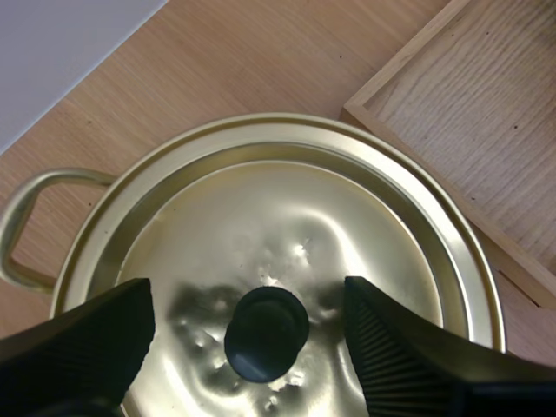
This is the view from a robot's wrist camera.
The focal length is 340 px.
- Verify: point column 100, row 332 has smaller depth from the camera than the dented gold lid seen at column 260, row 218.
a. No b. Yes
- b
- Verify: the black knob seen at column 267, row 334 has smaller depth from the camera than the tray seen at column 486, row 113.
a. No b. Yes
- b
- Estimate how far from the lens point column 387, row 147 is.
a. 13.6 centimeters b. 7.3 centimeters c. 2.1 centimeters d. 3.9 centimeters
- a
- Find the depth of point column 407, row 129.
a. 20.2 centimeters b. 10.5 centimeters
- a
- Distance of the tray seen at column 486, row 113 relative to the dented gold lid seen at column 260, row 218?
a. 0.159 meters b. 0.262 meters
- a
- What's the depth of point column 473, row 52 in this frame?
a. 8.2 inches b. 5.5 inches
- a
